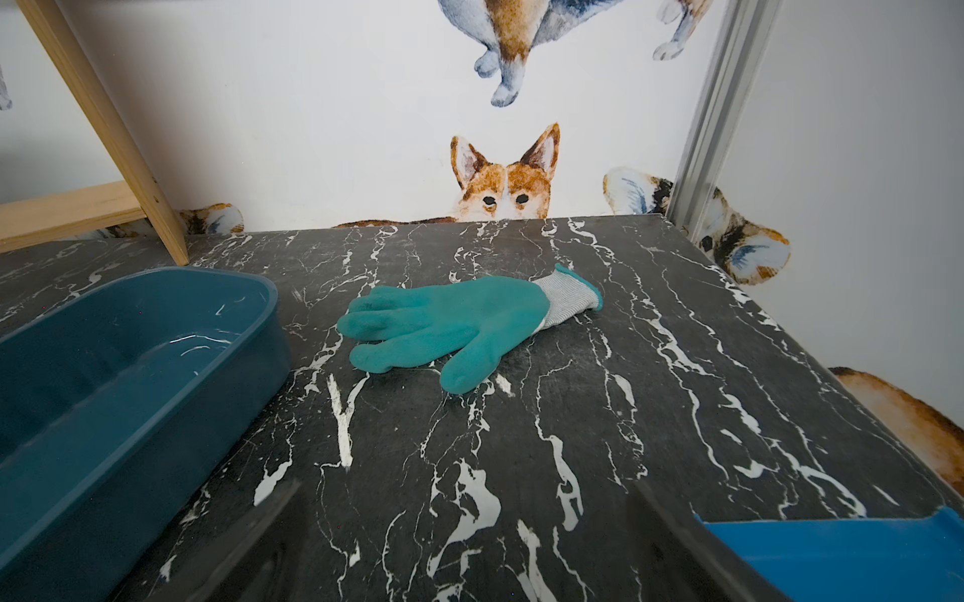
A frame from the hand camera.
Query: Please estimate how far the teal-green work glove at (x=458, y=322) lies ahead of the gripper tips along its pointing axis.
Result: 18.4 centimeters forward.
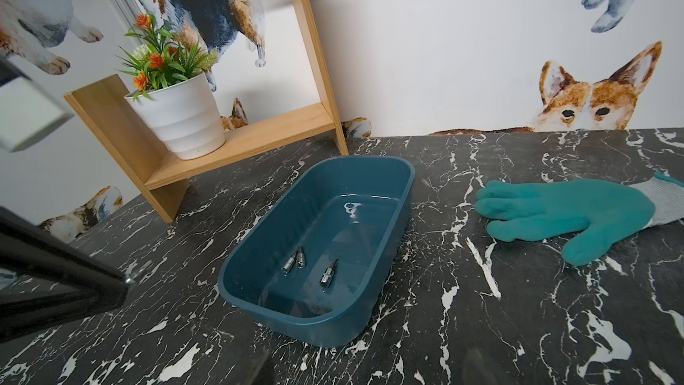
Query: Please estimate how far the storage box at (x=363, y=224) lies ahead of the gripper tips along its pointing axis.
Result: 27.0 centimeters forward.
